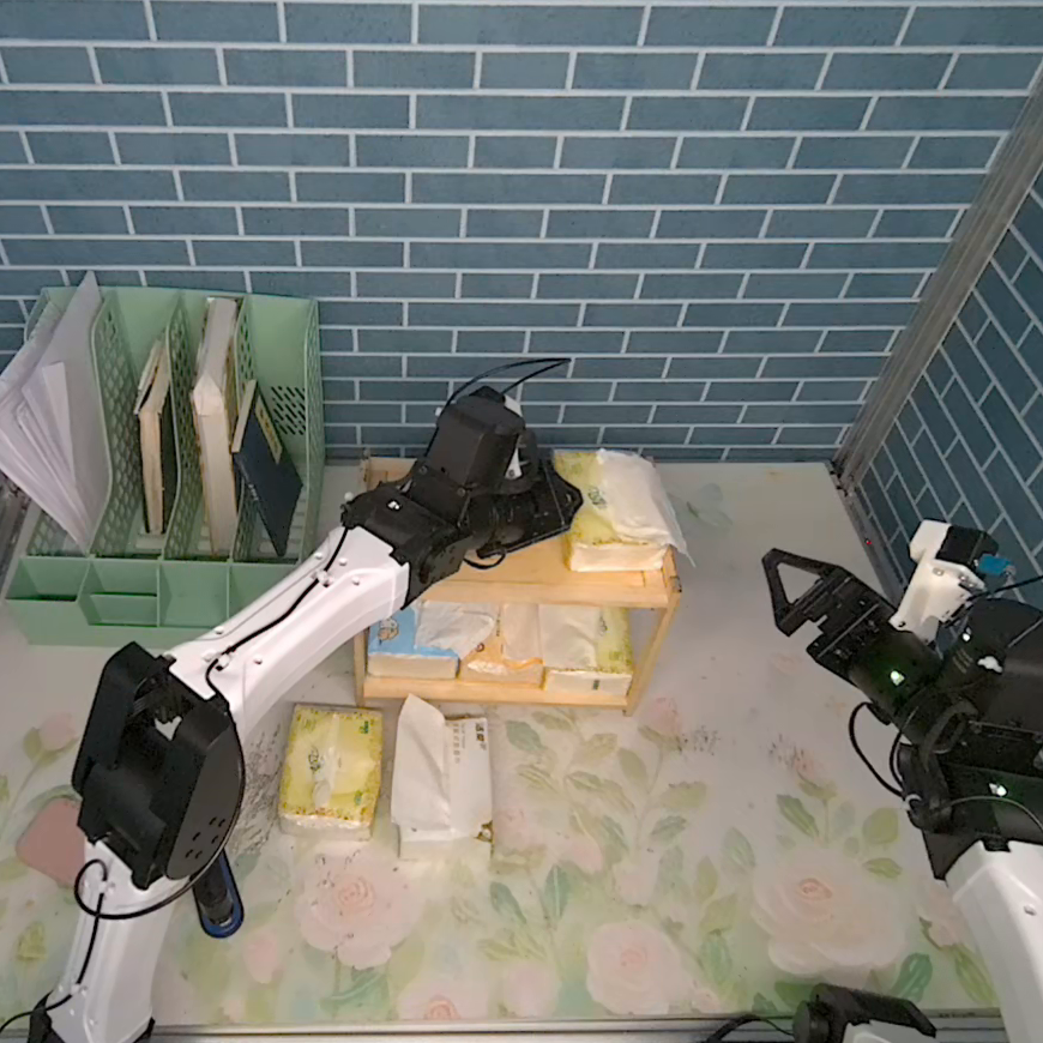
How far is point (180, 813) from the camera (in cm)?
51.1
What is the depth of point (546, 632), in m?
0.98
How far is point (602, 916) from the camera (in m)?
0.85
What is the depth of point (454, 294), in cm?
106.9
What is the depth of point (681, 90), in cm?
88.4
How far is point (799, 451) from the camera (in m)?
1.27
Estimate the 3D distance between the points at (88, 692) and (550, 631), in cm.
52.8
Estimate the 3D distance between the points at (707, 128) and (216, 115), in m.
0.51
